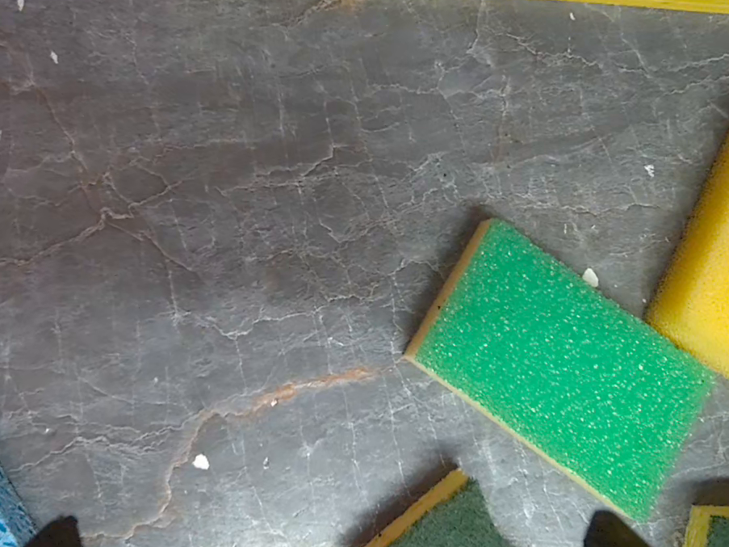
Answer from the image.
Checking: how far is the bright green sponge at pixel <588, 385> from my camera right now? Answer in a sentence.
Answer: Relative to the camera, the bright green sponge at pixel <588, 385> sits at a depth of 228 millimeters.
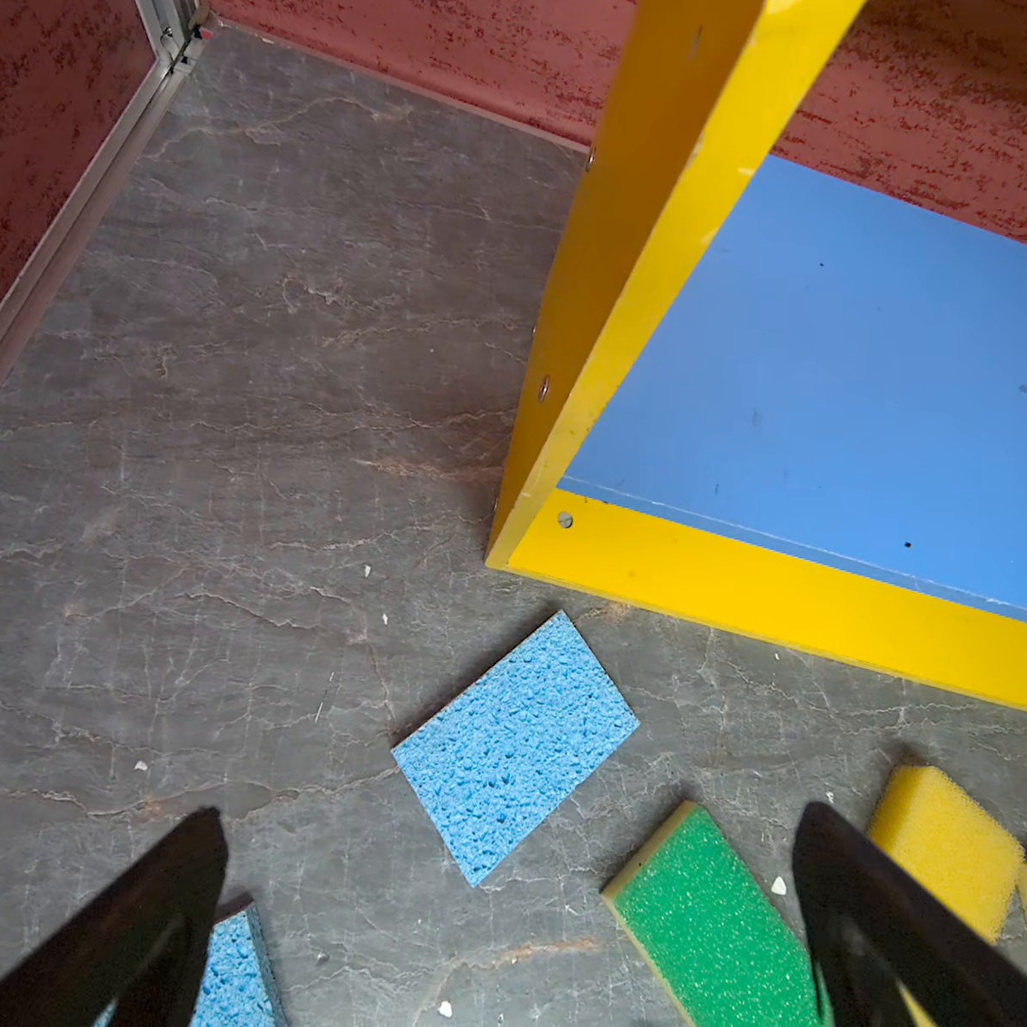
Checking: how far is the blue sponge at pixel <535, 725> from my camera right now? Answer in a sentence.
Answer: Relative to the camera, the blue sponge at pixel <535, 725> sits at a depth of 320 millimeters.
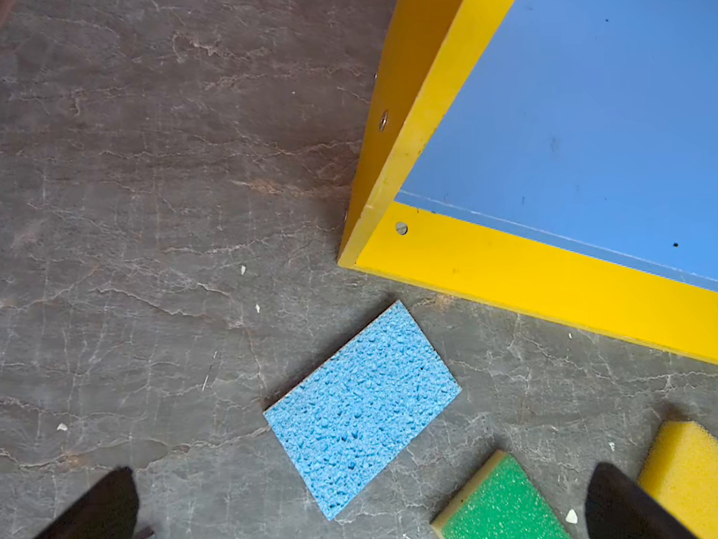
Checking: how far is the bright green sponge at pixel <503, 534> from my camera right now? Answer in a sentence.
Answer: Relative to the camera, the bright green sponge at pixel <503, 534> sits at a depth of 298 millimeters.
